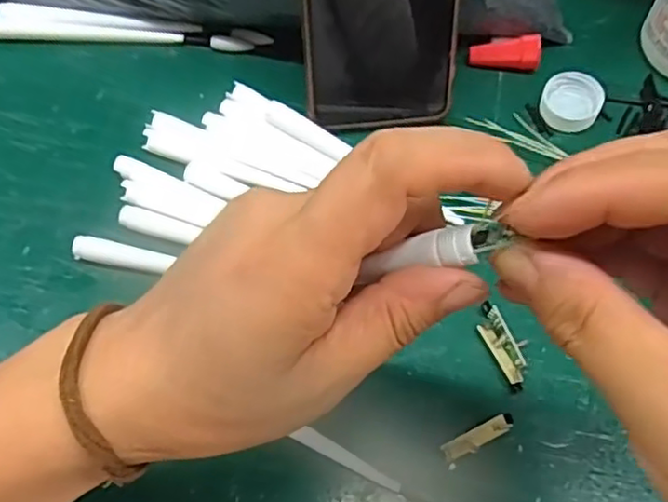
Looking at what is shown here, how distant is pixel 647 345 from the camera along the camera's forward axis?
0.471 ft

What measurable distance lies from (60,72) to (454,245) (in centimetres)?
31.1

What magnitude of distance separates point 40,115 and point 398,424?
26.5cm

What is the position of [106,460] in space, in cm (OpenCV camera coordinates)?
(-6.5, 6.1, 18.1)

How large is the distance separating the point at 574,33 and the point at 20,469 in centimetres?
38.1

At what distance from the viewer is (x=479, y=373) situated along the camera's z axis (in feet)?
0.97

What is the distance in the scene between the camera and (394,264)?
0.18 meters

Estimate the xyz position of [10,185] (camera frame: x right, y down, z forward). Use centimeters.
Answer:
(-17.2, -3.2, 35.2)

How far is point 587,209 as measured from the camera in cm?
14.4

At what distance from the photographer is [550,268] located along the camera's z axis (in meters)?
0.16

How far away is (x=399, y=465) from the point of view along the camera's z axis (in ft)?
0.91

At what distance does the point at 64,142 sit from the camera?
0.37 meters

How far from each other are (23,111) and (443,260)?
30.2 centimetres

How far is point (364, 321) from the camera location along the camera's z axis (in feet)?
0.58

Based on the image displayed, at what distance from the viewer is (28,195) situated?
349 mm

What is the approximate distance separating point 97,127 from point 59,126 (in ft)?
0.07

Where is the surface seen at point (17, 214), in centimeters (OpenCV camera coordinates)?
(-16.5, -1.7, 34.3)
